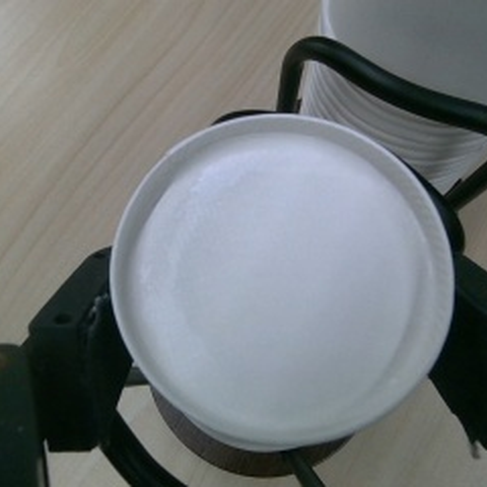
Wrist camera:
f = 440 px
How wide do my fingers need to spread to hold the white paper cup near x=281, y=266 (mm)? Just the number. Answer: 56
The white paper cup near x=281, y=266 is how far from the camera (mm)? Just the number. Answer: 76
